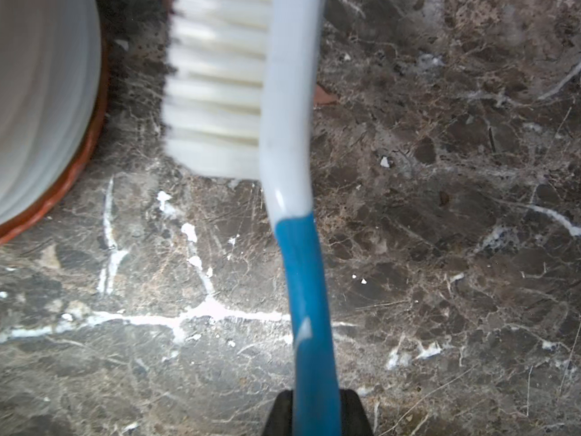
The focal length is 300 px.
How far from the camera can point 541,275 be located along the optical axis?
21.6cm

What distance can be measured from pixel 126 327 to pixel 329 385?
18.8cm

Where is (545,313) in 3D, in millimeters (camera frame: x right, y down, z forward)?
(198, 69, 219)

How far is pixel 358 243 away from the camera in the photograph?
8.28 inches

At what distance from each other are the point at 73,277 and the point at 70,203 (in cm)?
4.4

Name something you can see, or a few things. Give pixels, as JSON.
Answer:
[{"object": "brush", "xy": [288, 91]}]

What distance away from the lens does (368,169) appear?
20.7 centimetres

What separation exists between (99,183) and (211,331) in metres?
0.114

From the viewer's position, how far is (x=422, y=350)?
218mm

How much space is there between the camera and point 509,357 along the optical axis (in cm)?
22.0

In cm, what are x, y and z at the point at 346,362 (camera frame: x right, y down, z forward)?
(4.2, 9.9, 21.6)

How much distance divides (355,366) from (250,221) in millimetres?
125

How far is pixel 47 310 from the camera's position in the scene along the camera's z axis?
0.679 feet

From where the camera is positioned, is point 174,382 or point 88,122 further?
point 174,382

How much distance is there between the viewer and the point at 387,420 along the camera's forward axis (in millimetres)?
221

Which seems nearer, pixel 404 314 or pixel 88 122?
pixel 88 122

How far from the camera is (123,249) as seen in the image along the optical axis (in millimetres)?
206
